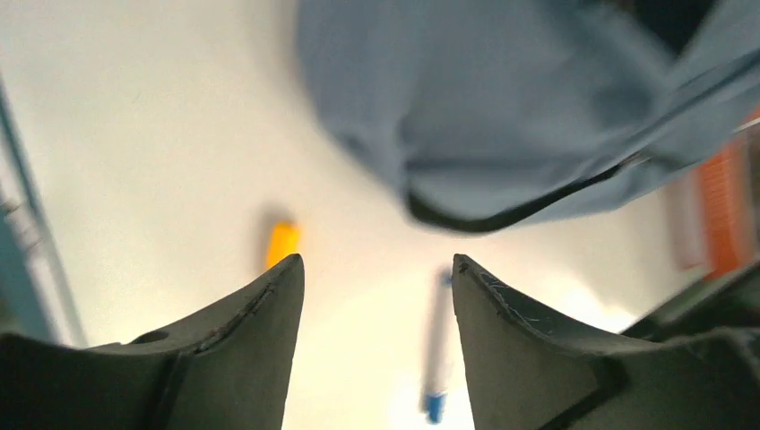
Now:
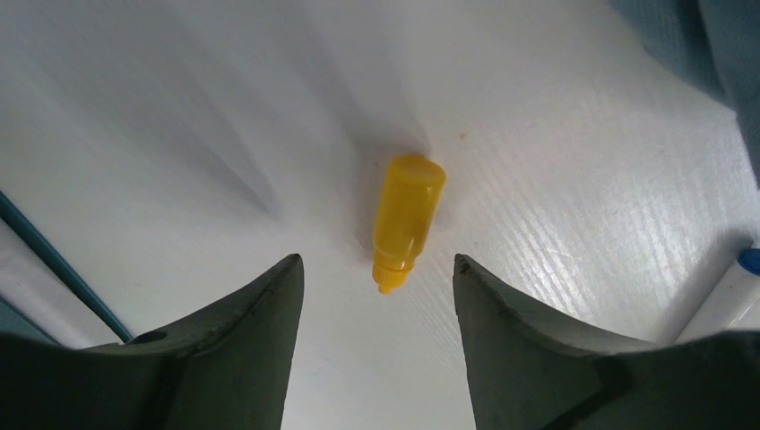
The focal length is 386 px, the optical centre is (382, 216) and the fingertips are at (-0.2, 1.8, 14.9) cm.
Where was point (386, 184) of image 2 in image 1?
[272, 239]
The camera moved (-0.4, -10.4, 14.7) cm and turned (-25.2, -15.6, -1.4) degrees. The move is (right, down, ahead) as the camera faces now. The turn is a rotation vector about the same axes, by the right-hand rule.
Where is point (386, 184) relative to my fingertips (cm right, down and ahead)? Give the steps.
In image 1: (272, 239)
Lens distortion: small
With the camera's turn undone = (272, 239) rotated by (25.2, 15.6, 1.4) degrees = (379, 62)
Parallax in y = 62 - 184 = -122 px
Pixels from centre = 62 - 216 = -154 px
Depth = (focal length * move down - pixels from centre * move ahead) / parallax = (386 * (-10.4) - (-154) * 14.7) / (-122) = (-4014.4 - (-2263.8)) / (-122) = -1750.6 / (-122) = 14.3 cm
Right of the camera = (x - centre x) * depth / focal length = (386 - 382) * 14.3 / 386 = 0.1 cm
Down from the camera = (y - centre y) * depth / focal length = (184 - 216) * 14.3 / 386 = -1.2 cm
From the fingertips = (right, down, depth) - fingertips = (0.1, -1.2, 14.3) - (-0.2, 1.8, 14.9) = (0.3, -3.0, -0.6) cm
Is that point where the fingertips would close? no
